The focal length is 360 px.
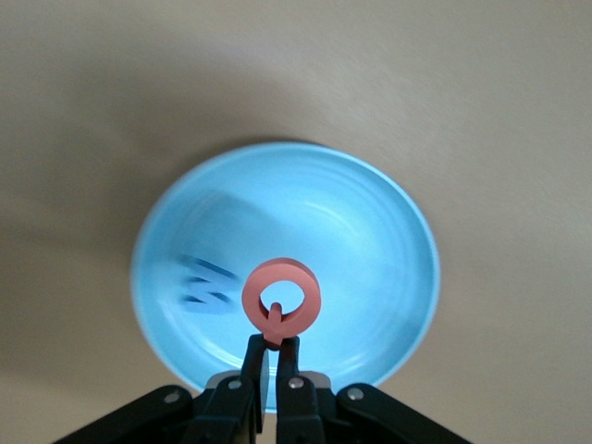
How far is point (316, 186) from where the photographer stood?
228 millimetres

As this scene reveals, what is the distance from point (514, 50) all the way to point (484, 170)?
0.073m

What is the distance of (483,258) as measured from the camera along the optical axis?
0.257 m

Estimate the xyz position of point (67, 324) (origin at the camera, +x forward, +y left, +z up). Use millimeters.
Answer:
(257, 166, -73)

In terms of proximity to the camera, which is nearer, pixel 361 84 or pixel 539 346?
pixel 361 84

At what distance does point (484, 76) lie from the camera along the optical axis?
8.53 inches

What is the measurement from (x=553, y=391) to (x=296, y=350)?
284mm

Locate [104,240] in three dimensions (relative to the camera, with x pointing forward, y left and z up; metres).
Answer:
(0.238, 0.129, -0.011)

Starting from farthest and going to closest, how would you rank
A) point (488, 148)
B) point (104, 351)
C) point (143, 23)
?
point (104, 351), point (488, 148), point (143, 23)

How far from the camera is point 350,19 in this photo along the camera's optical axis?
7.98 inches

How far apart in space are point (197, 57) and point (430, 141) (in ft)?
0.495

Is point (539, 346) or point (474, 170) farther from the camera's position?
point (539, 346)

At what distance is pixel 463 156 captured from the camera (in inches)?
9.15

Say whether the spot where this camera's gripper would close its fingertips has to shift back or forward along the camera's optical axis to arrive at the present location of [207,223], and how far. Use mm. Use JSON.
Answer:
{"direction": "forward", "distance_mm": 70}

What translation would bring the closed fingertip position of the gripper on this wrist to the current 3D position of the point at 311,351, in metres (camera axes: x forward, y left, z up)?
(0.104, -0.021, -0.037)

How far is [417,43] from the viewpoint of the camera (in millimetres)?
209

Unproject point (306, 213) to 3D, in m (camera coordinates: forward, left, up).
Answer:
(0.235, -0.006, 0.007)

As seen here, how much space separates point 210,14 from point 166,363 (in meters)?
0.220

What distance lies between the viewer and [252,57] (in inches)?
8.13

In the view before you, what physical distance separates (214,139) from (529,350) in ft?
0.958

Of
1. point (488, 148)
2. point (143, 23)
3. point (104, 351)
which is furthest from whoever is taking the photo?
point (104, 351)

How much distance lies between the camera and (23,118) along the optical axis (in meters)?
0.210

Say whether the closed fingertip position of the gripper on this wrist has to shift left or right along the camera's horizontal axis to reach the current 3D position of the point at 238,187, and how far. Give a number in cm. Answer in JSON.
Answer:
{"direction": "left", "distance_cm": 2.7}

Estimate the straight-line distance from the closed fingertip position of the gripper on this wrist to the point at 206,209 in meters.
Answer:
0.106

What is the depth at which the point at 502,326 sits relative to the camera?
278 mm
